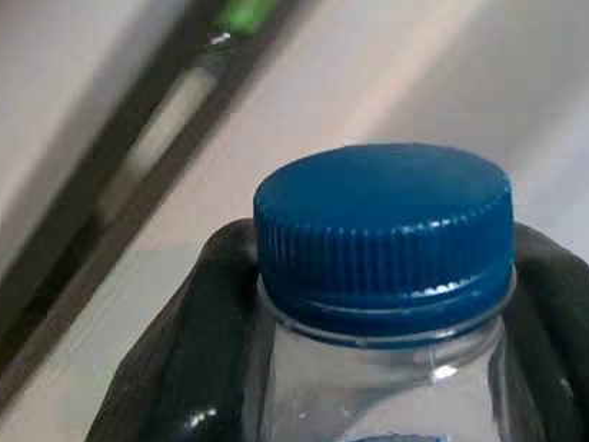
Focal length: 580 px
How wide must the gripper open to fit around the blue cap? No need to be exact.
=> The blue cap: about 29 millimetres.
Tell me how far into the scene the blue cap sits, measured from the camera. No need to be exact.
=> The blue cap sits about 60 millimetres away.
